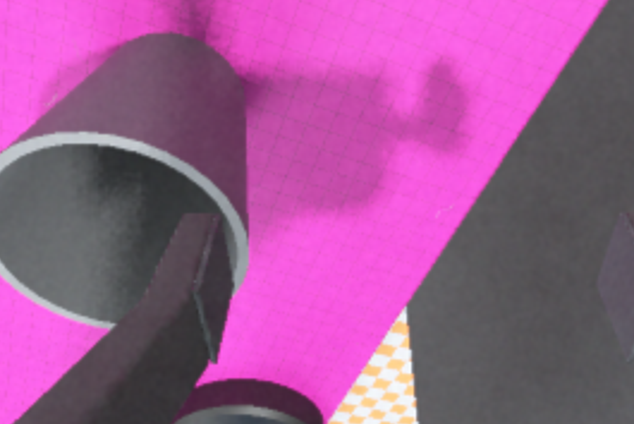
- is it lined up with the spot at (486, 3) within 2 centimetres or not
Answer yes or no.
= no
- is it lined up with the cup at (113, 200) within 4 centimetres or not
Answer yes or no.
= no
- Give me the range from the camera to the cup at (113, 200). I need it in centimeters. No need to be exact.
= 21
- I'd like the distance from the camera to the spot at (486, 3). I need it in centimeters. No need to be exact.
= 21
